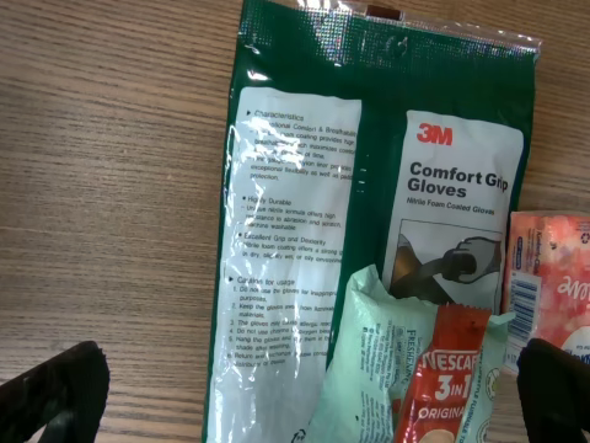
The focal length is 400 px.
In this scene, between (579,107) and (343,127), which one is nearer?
(343,127)

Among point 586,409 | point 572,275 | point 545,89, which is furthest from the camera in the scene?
point 545,89

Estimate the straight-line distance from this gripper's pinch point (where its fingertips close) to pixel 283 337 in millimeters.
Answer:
76

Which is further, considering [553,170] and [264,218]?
[553,170]

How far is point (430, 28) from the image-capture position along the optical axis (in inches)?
6.95

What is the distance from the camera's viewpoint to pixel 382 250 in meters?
0.172

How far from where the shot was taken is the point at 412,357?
0.133 m

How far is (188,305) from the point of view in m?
0.179

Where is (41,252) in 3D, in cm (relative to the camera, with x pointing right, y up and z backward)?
(-10.7, -1.3, -17.3)

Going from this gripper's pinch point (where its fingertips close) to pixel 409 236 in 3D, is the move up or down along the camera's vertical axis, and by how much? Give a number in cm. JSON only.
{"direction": "up", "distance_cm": 2.7}

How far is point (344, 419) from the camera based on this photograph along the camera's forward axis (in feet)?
0.490

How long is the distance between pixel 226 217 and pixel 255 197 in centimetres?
1.4

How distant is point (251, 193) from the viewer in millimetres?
165

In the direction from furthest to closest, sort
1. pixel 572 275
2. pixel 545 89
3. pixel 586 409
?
1. pixel 545 89
2. pixel 572 275
3. pixel 586 409

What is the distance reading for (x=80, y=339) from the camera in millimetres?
176

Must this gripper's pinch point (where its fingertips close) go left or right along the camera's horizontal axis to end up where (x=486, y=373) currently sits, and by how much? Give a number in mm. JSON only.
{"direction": "right", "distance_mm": 69}

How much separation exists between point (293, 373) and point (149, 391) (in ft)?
0.215

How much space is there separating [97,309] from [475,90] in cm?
19.3

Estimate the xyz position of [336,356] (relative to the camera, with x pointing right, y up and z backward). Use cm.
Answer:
(1.6, -5.3, -15.7)

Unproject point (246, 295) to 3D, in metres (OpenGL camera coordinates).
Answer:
(-0.020, -0.031, -0.166)

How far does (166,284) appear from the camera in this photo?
177 mm

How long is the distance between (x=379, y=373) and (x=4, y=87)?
0.185 meters

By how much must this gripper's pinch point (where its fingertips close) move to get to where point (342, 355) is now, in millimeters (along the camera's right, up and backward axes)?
(14, -17, -56)

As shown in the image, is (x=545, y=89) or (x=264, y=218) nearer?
(x=264, y=218)

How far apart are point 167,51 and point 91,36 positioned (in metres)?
0.031

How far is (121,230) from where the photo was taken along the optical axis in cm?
17.4

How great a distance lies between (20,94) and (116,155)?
0.044 metres
